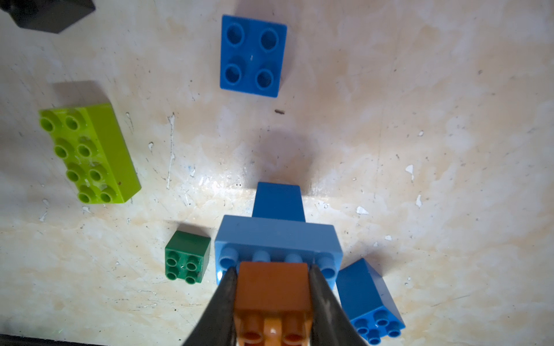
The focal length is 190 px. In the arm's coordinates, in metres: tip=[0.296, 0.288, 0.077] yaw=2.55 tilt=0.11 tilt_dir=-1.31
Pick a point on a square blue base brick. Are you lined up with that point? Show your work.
Square blue base brick: at (278, 202)
Where the gripper would land: (272, 277)
Error right in the picture ~ 0.001 m
Error up in the picture ~ 0.013 m
Picture right, in the arm's axes = (cos(yaw), sin(yaw)) = (cos(2.55), sin(2.55)) = (-0.830, 0.558)
Picture up, in the arm's axes = (-sin(yaw), cos(yaw)) = (-0.558, -0.830)
Move = error right * picture right + error up * picture up = 0.001 * (-0.830, 0.558) + 0.013 * (-0.558, -0.830) = (-0.008, -0.010) m
New position = tip + move = (0.296, 0.288) + (-0.008, -0.010) = (0.288, 0.278) m
Length of the move = sqrt((-0.008)**2 + (-0.010)**2) = 0.013 m
Lined up (within 0.02 m)? 0.013 < 0.02, so yes
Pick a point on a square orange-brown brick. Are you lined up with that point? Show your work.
Square orange-brown brick: at (272, 291)
Where the gripper would land: (272, 277)
Error right in the picture ~ 0.001 m
Error up in the picture ~ 0.011 m, ignoring height (the point only appears below the landing spot because of the viewpoint)
Picture right, in the arm's axes = (cos(yaw), sin(yaw)) = (cos(2.55), sin(2.55)) = (-0.830, 0.558)
Picture up, in the arm's axes = (-sin(yaw), cos(yaw)) = (-0.558, -0.830)
Move = error right * picture right + error up * picture up = 0.001 * (-0.830, 0.558) + 0.011 * (-0.558, -0.830) = (-0.007, -0.009) m
New position = tip + move = (0.296, 0.288) + (-0.007, -0.009) = (0.289, 0.279) m
Length of the move = sqrt((-0.007)**2 + (-0.009)**2) = 0.011 m
Lined up (within 0.02 m)? 0.011 < 0.02, so yes
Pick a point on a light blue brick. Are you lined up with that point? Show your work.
Light blue brick: at (276, 237)
Where the gripper would land: (272, 277)
Error right in the picture ~ 0.002 m
Error up in the picture ~ 0.012 m
Picture right, in the arm's axes = (cos(yaw), sin(yaw)) = (cos(2.55), sin(2.55)) = (-0.830, 0.558)
Picture up, in the arm's axes = (-sin(yaw), cos(yaw)) = (-0.558, -0.830)
Move = error right * picture right + error up * picture up = 0.002 * (-0.830, 0.558) + 0.012 * (-0.558, -0.830) = (-0.008, -0.009) m
New position = tip + move = (0.296, 0.288) + (-0.008, -0.009) = (0.288, 0.279) m
Length of the move = sqrt((-0.008)**2 + (-0.009)**2) = 0.012 m
Lined up (within 0.02 m)? 0.012 < 0.02, so yes
